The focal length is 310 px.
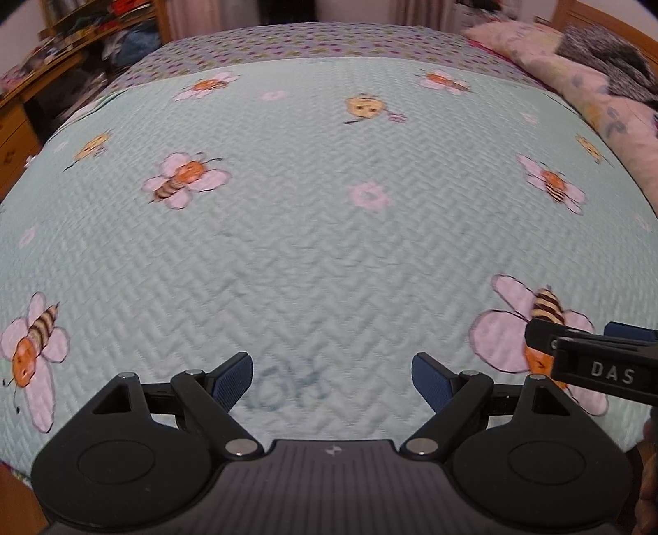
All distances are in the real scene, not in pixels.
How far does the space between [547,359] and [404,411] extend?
15.8cm

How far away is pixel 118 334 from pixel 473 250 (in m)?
0.385

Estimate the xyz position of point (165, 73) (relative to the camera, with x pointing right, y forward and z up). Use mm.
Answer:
(-562, 736, 710)

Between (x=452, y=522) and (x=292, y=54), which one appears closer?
(x=452, y=522)

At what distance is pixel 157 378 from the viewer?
23.1 cm

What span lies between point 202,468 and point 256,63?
0.928 m

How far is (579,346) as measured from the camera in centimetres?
9.9

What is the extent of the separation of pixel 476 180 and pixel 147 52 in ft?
7.472

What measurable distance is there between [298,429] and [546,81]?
127.4 centimetres

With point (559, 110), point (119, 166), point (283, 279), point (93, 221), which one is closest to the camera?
point (283, 279)

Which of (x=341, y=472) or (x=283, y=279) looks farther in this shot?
(x=283, y=279)

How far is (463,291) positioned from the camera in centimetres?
28.4

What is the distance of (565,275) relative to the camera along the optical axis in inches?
11.66

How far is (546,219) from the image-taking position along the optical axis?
34.7 cm

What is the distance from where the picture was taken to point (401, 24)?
165.1 centimetres

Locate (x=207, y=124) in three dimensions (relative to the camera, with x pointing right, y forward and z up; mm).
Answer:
(-224, 466, 287)

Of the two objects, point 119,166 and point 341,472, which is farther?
point 119,166

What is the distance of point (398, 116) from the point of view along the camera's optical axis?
1.561 ft

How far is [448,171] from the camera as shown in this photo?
39.0 cm

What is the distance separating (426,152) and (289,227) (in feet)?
0.814

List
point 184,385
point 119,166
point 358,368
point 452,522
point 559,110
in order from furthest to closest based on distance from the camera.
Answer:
point 559,110 → point 119,166 → point 358,368 → point 184,385 → point 452,522

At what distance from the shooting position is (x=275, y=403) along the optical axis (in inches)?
8.97

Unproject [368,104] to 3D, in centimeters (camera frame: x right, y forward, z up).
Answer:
(6.6, 49.7, 33.2)
